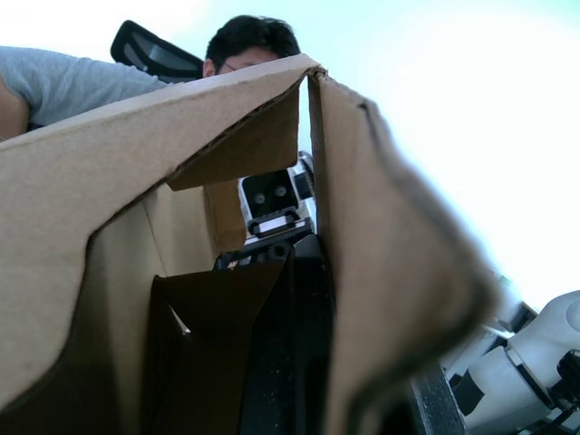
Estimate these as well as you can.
<question>distance from camera to the spot at pixel column 565, row 333? Round it.</question>
<answer>31 cm</answer>
<question>distance from camera to the spot at pixel column 31, row 404? Round it.</question>
<answer>8 cm</answer>
<question>distance from camera to the spot at pixel column 209, row 110? Round it.</question>
<answer>6 cm</answer>
